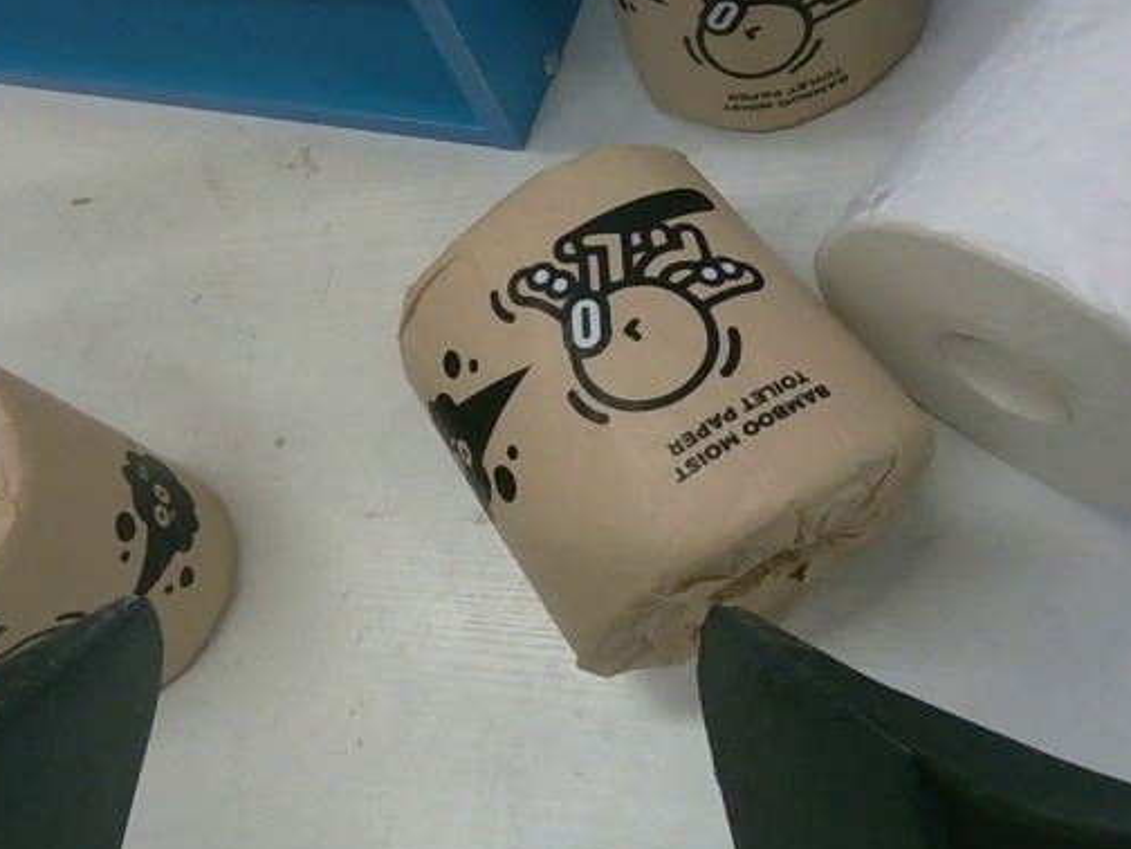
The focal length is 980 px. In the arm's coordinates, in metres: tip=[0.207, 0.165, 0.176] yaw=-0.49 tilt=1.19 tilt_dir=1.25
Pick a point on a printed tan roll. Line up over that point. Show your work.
Printed tan roll: pixel (687, 441)
Going straight down, the gripper lands at: (654, 703)
Gap right in the picture ≈ 0.030 m
Gap up in the picture ≈ 0.051 m
Picture right, in the arm's axes = (cos(yaw), sin(yaw)) = (cos(-0.49), sin(-0.49)) = (0.882, -0.471)
Picture up, in the arm's axes = (-sin(yaw), cos(yaw)) = (0.471, 0.882)
Move = gap right × picture right + gap up × picture up = 0.030 × (0.882, -0.471) + 0.051 × (0.471, 0.882) = (0.050, 0.031) m
New position = tip + move = (0.207, 0.165) + (0.050, 0.031) = (0.257, 0.196) m
Length of the move = √(0.050² + 0.031²) = 0.059 m
Lined up before moving (within 0.02 m)? 0.059 ≥ 0.02, so no
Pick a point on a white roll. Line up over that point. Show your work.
White roll: pixel (1109, 268)
Going straight down, the gripper lands at: (654, 703)
Gap right in the picture ≈ 0.114 m
Gap up in the picture ≈ 0.072 m
Picture right, in the arm's axes = (cos(yaw), sin(yaw)) = (cos(-0.49), sin(-0.49)) = (0.882, -0.471)
Picture up, in the arm's axes = (-sin(yaw), cos(yaw)) = (0.471, 0.882)
Move = gap right × picture right + gap up × picture up = 0.114 × (0.882, -0.471) + 0.072 × (0.471, 0.882) = (0.134, 0.010) m
New position = tip + move = (0.207, 0.165) + (0.134, 0.010) = (0.341, 0.175) m
Length of the move = √(0.134² + 0.010²) = 0.134 m
Lined up before moving (within 0.02 m)? 0.134 ≥ 0.02, so no
